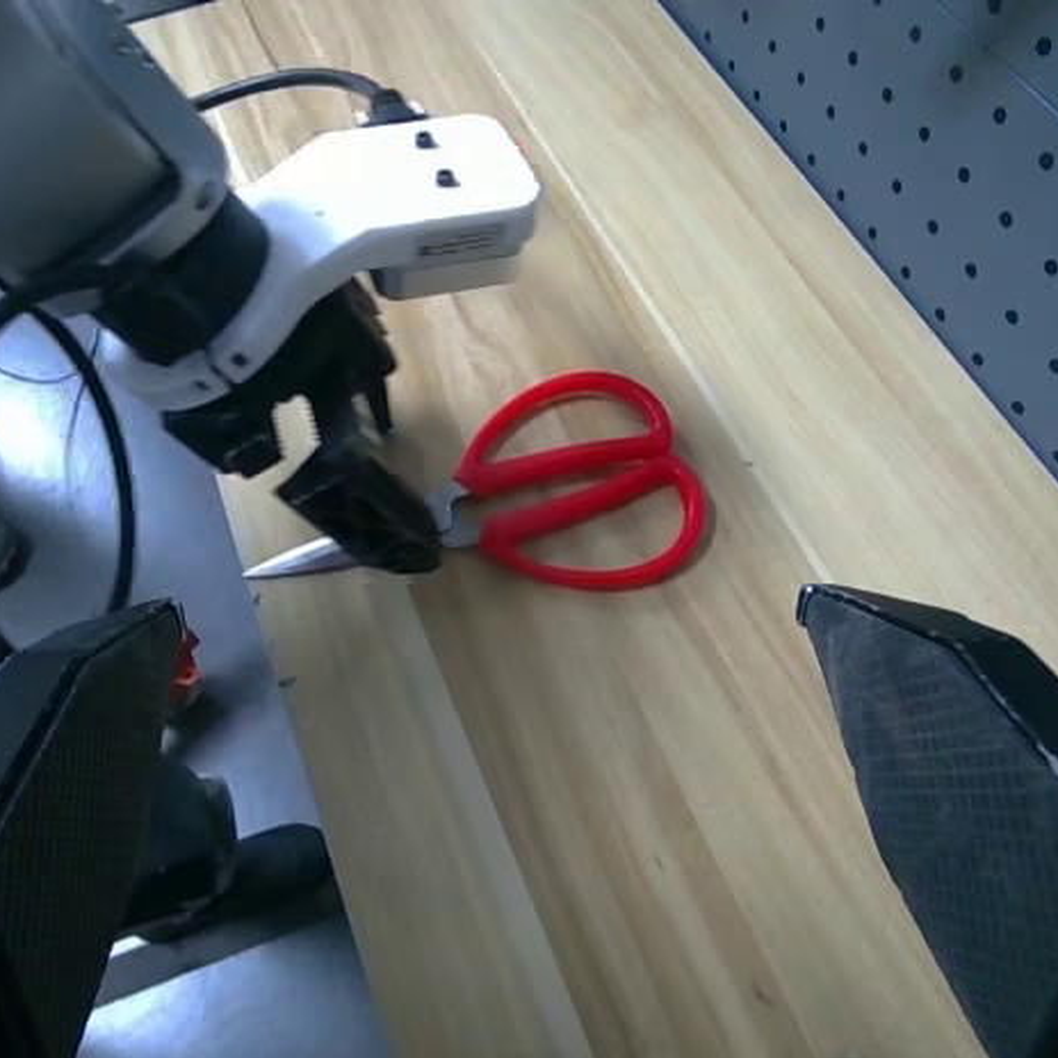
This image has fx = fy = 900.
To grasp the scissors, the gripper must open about 8.7 cm.
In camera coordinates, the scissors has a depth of 32.5 cm.
